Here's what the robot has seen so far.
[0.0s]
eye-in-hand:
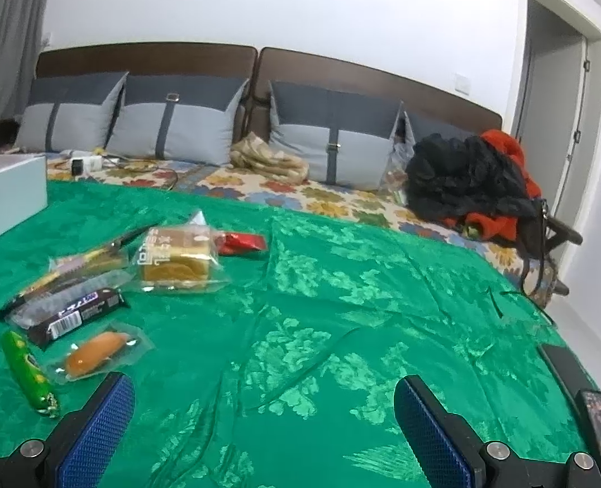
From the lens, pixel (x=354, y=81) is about 146 cm away.
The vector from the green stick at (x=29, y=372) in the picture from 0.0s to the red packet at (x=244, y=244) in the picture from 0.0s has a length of 31 cm.
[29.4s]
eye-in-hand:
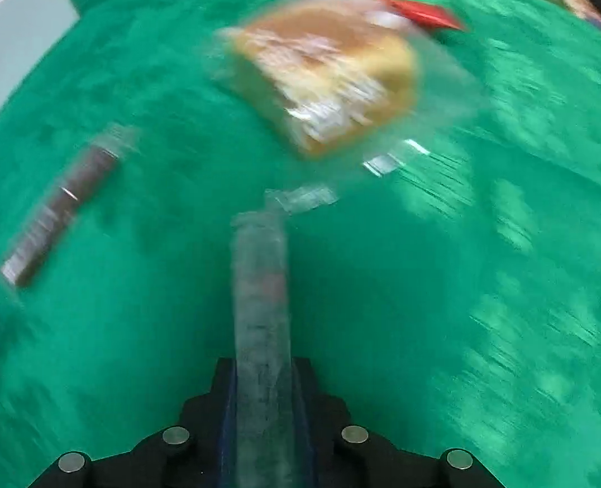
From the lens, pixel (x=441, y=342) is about 12 cm away.
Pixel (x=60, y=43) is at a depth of 27 cm.
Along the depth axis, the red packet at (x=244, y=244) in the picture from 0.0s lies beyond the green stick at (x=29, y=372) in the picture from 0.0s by 27 cm.
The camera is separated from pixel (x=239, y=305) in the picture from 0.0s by 35 cm.
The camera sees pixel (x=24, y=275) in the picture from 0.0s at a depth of 31 cm.
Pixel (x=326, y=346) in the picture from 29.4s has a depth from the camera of 12 cm.
